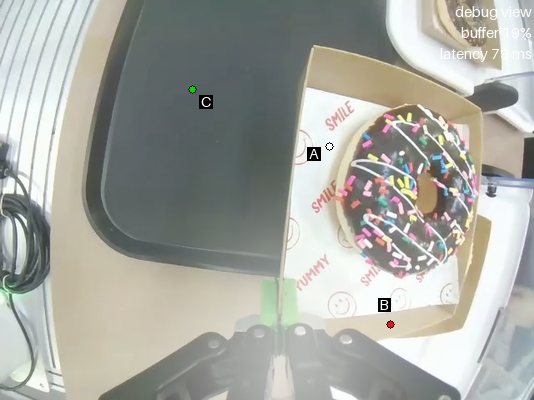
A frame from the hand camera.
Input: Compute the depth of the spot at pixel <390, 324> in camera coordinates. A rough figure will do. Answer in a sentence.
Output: The spot at pixel <390, 324> has a depth from the camera of 6 inches.
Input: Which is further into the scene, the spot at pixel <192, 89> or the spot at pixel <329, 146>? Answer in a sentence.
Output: Of the two, the spot at pixel <192, 89> and the spot at pixel <329, 146>, the farther is the spot at pixel <192, 89>.
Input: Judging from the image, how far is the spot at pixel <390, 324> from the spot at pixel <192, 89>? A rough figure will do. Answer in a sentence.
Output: The spot at pixel <390, 324> and the spot at pixel <192, 89> are 9 inches apart.
